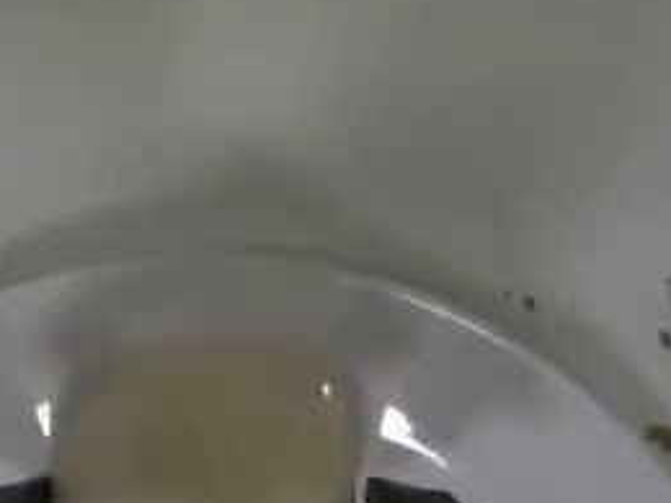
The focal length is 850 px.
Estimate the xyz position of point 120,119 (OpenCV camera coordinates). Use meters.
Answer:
(-0.064, -0.039, 0.247)

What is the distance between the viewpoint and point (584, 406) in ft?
0.79

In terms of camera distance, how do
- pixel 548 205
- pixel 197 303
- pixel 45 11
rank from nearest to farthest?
pixel 197 303 → pixel 45 11 → pixel 548 205

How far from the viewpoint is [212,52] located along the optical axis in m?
0.26

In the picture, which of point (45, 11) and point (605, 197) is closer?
point (45, 11)

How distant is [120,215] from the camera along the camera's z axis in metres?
0.24

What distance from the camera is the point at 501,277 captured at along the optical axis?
0.878ft

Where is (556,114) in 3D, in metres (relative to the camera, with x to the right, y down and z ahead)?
(0.065, -0.041, 0.279)

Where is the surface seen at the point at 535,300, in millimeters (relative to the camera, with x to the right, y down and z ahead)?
(58, 15, 269)

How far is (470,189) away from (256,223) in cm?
6.6

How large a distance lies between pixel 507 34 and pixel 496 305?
0.08 m

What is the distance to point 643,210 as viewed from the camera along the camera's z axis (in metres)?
0.28

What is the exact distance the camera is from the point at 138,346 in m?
0.22

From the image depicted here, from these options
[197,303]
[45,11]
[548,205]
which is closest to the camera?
[197,303]

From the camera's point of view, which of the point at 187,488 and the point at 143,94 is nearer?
the point at 187,488

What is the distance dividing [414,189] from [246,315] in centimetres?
7.2

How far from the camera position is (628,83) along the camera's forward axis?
28.6 centimetres

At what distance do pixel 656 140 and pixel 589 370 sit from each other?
0.07 metres

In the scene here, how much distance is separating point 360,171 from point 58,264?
0.309ft

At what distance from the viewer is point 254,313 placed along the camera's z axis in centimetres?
22.3

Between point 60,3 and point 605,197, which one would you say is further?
point 605,197

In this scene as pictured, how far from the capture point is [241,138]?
0.835 ft

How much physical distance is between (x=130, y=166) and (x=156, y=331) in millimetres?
55
